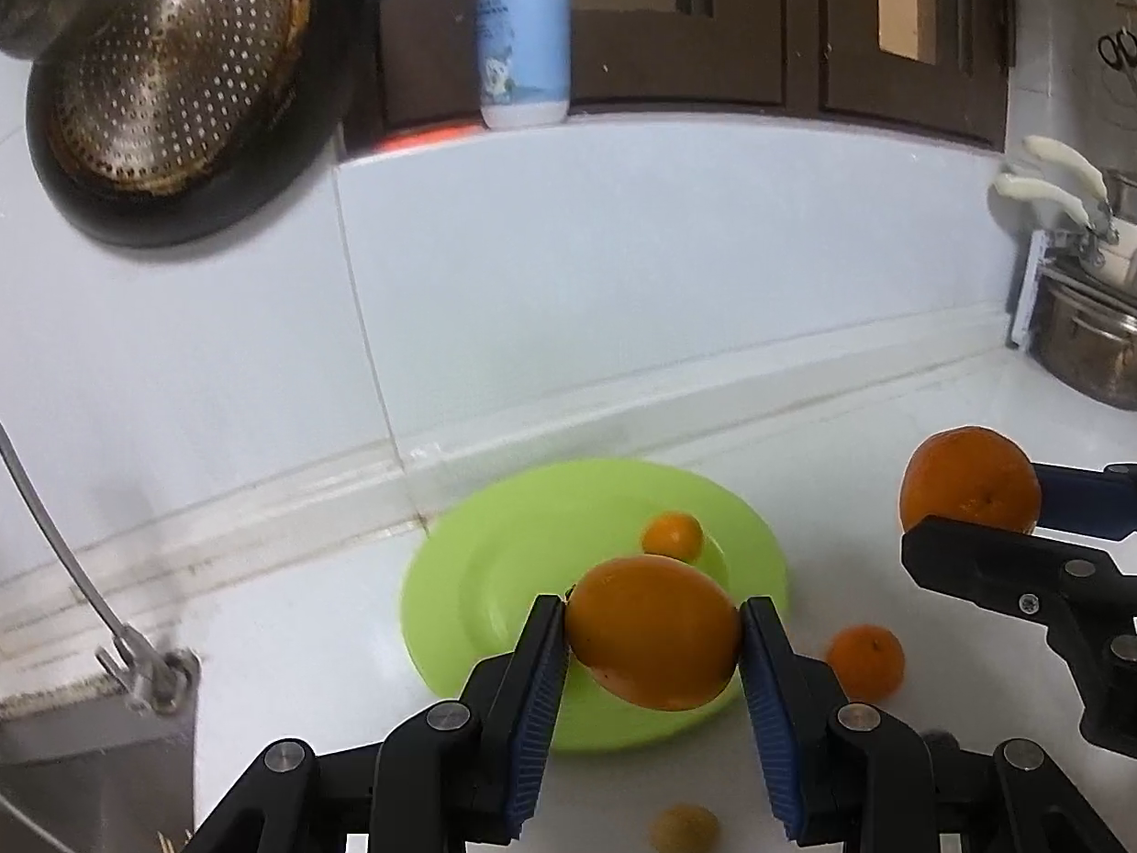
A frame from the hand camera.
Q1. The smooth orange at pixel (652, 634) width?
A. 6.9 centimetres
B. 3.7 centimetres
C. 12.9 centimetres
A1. B

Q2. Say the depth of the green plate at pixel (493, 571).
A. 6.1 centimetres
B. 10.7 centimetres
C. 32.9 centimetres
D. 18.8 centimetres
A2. C

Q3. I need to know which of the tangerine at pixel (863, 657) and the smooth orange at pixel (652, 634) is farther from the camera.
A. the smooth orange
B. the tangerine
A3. B

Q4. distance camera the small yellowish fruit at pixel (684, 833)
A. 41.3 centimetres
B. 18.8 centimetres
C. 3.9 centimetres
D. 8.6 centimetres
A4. B

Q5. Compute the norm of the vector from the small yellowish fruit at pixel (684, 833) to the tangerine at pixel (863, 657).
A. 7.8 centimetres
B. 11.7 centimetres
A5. B

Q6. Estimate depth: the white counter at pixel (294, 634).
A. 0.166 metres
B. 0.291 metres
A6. B

